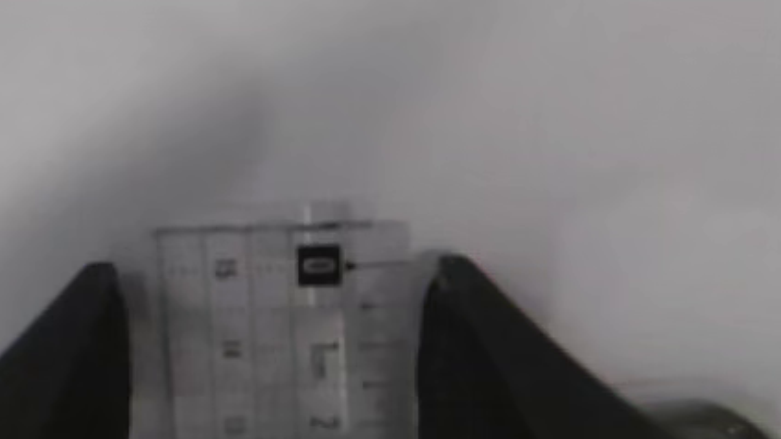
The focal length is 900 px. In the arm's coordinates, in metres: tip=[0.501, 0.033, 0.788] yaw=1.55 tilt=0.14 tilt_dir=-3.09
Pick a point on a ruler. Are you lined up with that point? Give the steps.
Ruler: at (288, 332)
Spot straight below the gripper: (270, 286)
Gap right in the image ≈ 0.002 m
Gap up in the image ≈ -0.006 m
Image right, in the arm's axes = (cos(yaw), sin(yaw)) = (cos(1.55), sin(1.55)) = (0.021, 1.000)
Image up, in the arm's axes = (-sin(yaw), cos(yaw)) = (-1.000, 0.021)
Move = gap right × image right + gap up × image up = 0.002 × (0.021, 1.000) + (-0.006) × (-1.000, 0.021) = (0.006, 0.002) m
Target = tip + move = (0.501, 0.033) + (0.006, 0.002) = (0.507, 0.035) m
Length of the move = √(0.006² + 0.002²) = 0.006 m
Lined up (within 0.02 m)? 0.006 < 0.02, so yes
